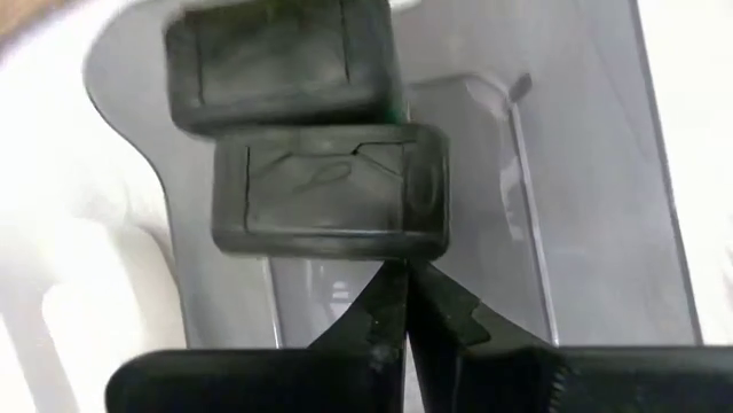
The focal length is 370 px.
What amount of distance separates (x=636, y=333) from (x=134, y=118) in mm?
256

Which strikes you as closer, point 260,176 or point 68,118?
point 260,176

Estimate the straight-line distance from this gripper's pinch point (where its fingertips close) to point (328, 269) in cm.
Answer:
7.3

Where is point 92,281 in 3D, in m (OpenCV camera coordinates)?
(-0.103, 0.027, 0.134)

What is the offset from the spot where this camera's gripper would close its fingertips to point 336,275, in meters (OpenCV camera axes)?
(-0.028, 0.013, 0.064)

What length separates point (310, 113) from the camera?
0.307ft

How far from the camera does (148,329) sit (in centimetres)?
15.0

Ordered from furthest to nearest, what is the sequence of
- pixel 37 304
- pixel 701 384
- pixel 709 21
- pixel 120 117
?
pixel 120 117
pixel 709 21
pixel 37 304
pixel 701 384

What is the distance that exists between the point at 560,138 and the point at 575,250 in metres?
0.05

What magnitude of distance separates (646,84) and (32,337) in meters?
0.24

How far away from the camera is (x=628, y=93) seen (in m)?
0.16

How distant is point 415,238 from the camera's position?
86mm

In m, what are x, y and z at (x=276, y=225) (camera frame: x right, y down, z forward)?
(-0.023, 0.004, 0.090)

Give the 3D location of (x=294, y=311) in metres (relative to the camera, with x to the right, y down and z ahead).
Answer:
(-0.037, 0.049, 0.175)

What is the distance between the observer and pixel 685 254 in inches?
6.01

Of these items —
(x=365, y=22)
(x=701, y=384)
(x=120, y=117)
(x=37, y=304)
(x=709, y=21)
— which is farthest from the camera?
(x=120, y=117)

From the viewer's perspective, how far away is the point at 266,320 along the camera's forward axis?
0.18 meters

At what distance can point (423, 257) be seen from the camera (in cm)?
8.8

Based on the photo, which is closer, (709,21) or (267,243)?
(267,243)

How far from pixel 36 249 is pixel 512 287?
0.580 feet

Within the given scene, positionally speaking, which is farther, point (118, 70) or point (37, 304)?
point (118, 70)

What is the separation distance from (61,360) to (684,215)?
0.759 ft

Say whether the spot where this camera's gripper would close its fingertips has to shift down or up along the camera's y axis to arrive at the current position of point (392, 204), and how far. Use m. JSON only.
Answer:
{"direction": "up", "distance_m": 0.019}

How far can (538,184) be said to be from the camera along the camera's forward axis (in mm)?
161

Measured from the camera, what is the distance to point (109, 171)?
0.19m

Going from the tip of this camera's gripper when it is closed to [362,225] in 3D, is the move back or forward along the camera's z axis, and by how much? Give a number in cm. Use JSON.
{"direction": "back", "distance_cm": 2.2}

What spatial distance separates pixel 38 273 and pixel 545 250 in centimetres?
18.6
